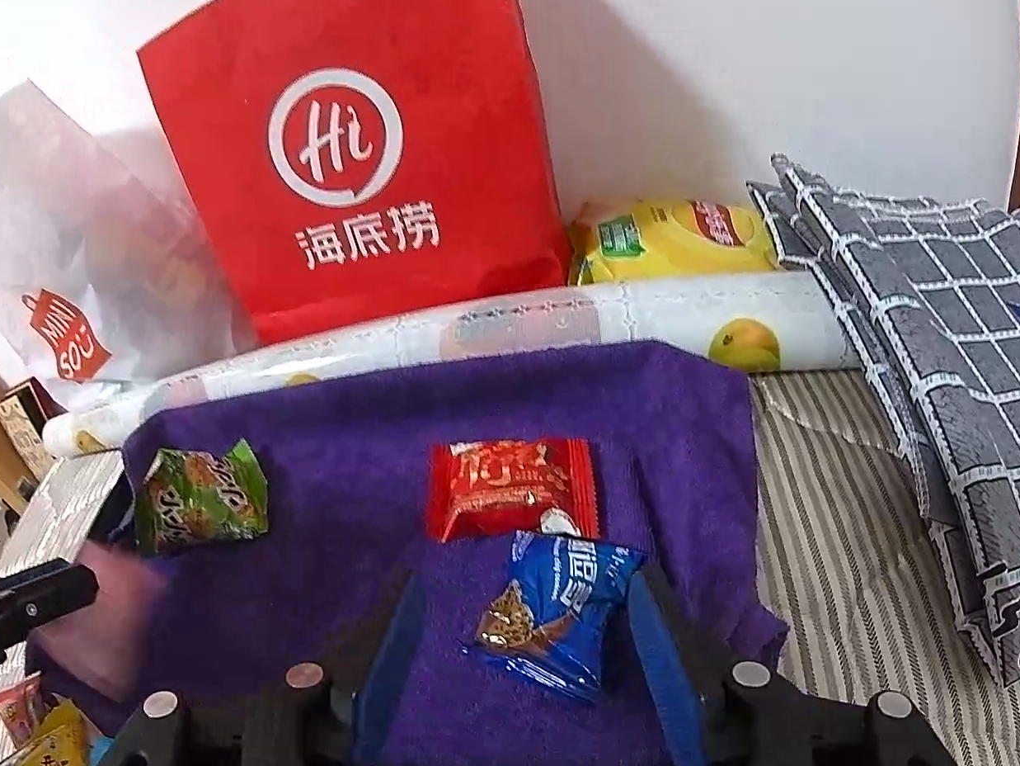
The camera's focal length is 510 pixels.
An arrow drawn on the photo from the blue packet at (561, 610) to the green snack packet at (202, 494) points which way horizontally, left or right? left
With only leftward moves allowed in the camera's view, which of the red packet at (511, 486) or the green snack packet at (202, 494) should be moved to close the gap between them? the red packet
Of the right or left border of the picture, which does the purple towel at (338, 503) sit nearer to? left
